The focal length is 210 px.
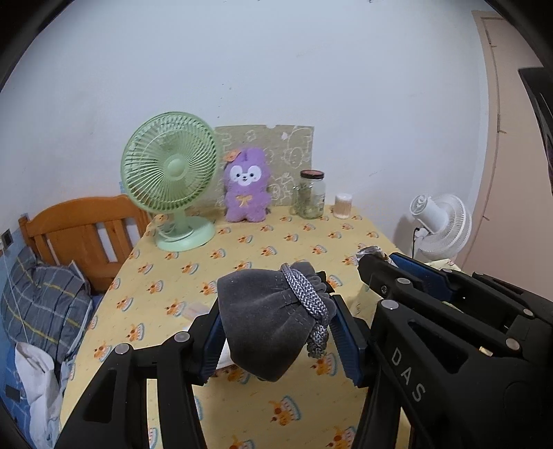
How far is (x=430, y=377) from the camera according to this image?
3.6 centimetres

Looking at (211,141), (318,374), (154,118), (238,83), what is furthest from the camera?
(238,83)

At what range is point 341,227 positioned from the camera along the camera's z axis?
61.0 centimetres

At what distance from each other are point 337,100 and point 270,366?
74.5 centimetres

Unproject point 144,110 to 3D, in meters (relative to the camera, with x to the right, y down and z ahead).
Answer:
(-0.432, -0.423, 0.484)

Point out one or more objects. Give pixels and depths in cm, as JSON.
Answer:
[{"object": "grey velvet drawstring pouch", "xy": [266, 321], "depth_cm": 8.8}]

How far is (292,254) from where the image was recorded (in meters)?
0.49

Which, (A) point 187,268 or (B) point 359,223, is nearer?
(A) point 187,268

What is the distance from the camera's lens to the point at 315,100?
571 millimetres

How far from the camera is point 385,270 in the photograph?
10.8 cm

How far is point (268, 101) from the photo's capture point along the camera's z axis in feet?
1.83

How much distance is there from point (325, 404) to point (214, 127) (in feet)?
2.35

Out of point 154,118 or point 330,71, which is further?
point 330,71

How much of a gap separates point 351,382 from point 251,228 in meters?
0.47

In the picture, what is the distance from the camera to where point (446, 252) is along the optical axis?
24.46 inches

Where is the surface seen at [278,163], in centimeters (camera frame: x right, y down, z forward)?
(-0.3, -25.5, 66.8)

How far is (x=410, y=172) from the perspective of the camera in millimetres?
742

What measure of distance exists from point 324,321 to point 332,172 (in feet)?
2.29
